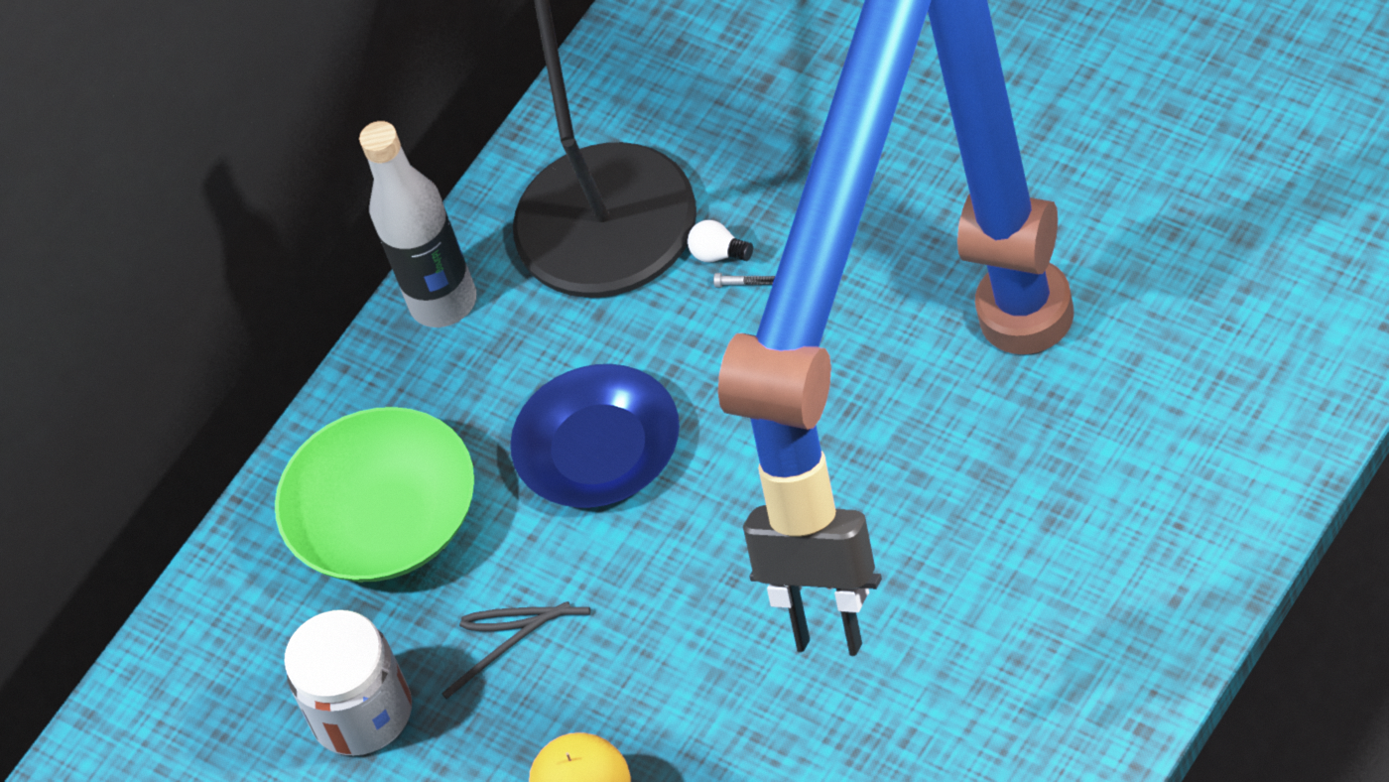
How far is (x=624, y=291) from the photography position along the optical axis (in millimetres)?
3989

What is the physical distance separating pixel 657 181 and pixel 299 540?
0.449 meters

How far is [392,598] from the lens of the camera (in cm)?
386.5

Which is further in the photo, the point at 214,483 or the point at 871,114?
the point at 214,483

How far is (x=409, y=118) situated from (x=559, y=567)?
1.945 feet

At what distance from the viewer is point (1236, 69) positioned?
4.009 metres

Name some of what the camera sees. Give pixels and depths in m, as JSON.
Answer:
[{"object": "jar", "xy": [347, 683], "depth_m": 3.709}, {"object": "bolt", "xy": [741, 280], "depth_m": 3.970}]

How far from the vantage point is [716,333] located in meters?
3.955

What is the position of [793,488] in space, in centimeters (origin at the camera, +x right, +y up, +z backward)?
(7.2, -7.2, -345.3)

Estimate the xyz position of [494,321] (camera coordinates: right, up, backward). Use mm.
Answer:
(-170, 60, -4006)

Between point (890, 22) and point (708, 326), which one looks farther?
point (708, 326)

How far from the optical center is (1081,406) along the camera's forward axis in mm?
3844

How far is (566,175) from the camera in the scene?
4058 mm

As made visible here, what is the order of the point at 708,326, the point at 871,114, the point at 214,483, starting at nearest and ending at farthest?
1. the point at 871,114
2. the point at 708,326
3. the point at 214,483

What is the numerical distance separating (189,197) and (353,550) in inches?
13.88

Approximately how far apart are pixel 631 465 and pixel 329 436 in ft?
0.840

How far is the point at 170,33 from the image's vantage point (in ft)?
12.792

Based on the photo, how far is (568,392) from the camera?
3.934m
